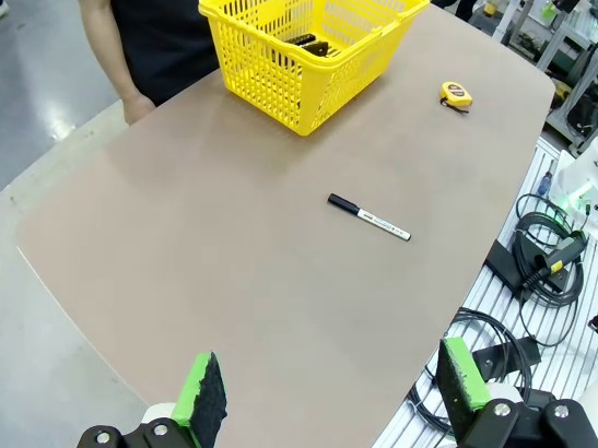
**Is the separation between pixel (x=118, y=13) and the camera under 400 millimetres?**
No

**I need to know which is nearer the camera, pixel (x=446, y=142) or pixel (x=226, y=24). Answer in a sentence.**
The nearer to the camera, of pixel (x=446, y=142) and pixel (x=226, y=24), is pixel (x=226, y=24).

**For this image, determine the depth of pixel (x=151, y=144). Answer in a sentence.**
The camera sees pixel (x=151, y=144) at a depth of 615 millimetres.

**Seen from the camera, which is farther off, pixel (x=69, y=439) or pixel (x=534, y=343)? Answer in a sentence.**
As for pixel (x=69, y=439) and pixel (x=534, y=343), the farther away is pixel (x=69, y=439).

